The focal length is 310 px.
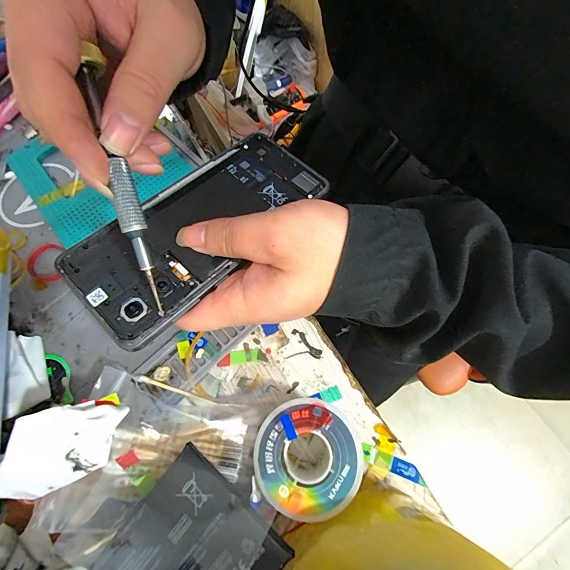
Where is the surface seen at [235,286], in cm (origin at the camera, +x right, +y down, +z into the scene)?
(-2.6, 0.1, 16.4)

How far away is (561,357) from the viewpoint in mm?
165

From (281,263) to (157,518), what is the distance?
0.430 ft

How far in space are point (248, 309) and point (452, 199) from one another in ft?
0.419

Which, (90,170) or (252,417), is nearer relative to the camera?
(90,170)

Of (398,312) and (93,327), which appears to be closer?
(398,312)

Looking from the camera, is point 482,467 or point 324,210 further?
point 482,467

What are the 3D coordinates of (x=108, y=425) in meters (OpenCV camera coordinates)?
(-0.083, 0.066, 0.145)

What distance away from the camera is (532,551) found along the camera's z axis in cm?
75.6

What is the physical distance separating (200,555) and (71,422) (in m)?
0.083

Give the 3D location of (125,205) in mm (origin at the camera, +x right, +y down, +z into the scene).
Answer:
(-76, -38, 146)

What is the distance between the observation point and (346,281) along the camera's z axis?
15.3 cm

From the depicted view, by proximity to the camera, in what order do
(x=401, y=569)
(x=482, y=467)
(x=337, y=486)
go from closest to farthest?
(x=401, y=569) < (x=337, y=486) < (x=482, y=467)

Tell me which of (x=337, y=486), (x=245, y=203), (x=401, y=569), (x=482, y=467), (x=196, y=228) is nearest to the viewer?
(x=401, y=569)

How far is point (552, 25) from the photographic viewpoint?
21.0 centimetres

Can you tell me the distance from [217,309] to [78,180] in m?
0.185

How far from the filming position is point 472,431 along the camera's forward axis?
85.1cm

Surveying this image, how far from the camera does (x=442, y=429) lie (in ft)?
2.761

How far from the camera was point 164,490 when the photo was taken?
0.143 meters

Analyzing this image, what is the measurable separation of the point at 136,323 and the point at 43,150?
21.0 centimetres

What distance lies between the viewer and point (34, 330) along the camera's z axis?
0.208 m

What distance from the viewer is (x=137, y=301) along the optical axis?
16.7cm

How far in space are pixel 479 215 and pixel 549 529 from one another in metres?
1.063
